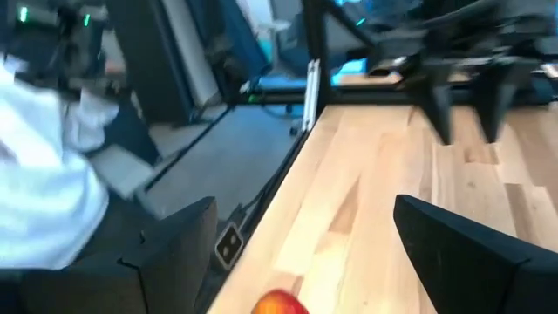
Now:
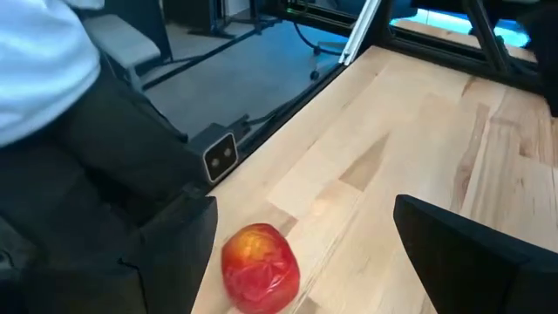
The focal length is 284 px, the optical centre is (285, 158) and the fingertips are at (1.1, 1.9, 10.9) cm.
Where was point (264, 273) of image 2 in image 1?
out of view
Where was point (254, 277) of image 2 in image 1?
out of view
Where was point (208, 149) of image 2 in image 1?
[218, 243]
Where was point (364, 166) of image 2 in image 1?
[345, 212]
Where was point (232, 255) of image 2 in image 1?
out of view
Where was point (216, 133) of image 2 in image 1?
[220, 227]
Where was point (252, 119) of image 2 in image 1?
[245, 205]
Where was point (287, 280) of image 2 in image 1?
out of view
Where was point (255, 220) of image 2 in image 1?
[268, 288]
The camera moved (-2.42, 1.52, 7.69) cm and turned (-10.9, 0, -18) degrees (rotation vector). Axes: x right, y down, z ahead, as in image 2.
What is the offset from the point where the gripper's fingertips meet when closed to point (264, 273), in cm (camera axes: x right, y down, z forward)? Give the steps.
Same point in image 1: out of view, so can't triangulate
Depth ≈ 18.9 cm
Right of the camera = (x - centre x) × depth / focal length = (264 - 285) × 18.9 / 284 = -1.4 cm
Down from the camera = (y - centre y) × depth / focal length = (273 - 158) × 18.9 / 284 = 7.7 cm
From the fingertips = (right, down, depth) - fingertips = (-1.4, 7.7, 18.9) - (1.1, 1.9, 10.9) = (-2.5, 5.8, 8.0) cm
Between the fingers? no
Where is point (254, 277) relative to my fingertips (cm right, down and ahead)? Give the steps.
Same point in image 1: out of view, so can't triangulate
Depth ≈ 18.7 cm
Right of the camera = (x - centre x) × depth / focal length = (254 - 285) × 18.7 / 284 = -2.0 cm
Down from the camera = (y - centre y) × depth / focal length = (277 - 158) × 18.7 / 284 = 7.8 cm
From the fingertips = (right, down, depth) - fingertips = (-2.0, 7.8, 18.7) - (1.1, 1.9, 10.9) = (-3.1, 5.9, 7.8) cm
Between the fingers? no
